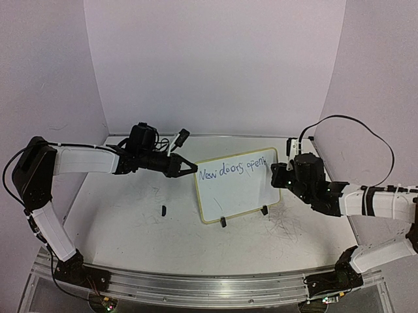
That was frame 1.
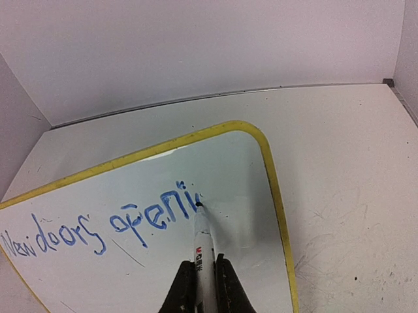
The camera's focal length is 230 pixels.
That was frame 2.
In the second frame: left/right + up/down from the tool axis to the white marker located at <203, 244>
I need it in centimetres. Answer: 0.2 centimeters left and 0.6 centimeters up
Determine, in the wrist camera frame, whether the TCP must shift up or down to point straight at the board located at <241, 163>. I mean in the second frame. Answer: up
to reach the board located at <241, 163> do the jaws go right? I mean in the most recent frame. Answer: yes
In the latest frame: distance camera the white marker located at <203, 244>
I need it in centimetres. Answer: 10.1 centimeters
